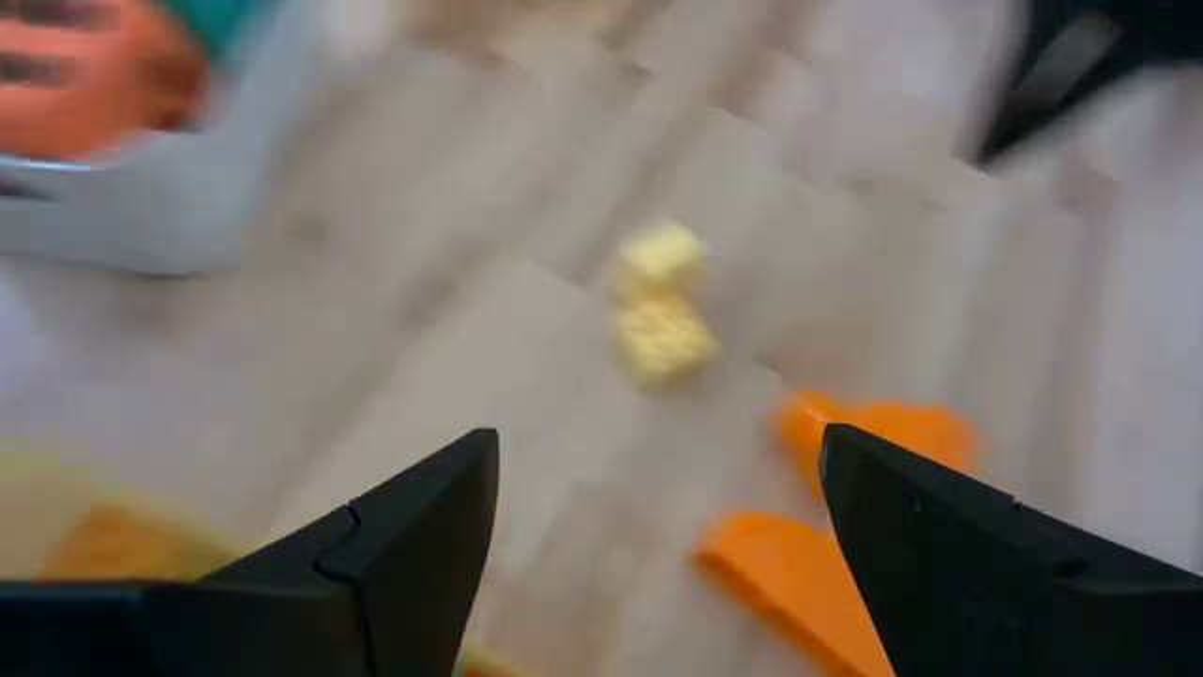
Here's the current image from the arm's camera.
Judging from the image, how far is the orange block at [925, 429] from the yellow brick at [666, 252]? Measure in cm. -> 13.1
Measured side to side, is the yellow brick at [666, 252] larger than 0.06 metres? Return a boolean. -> False
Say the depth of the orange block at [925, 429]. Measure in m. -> 0.246
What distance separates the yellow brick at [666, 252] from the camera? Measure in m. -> 0.275
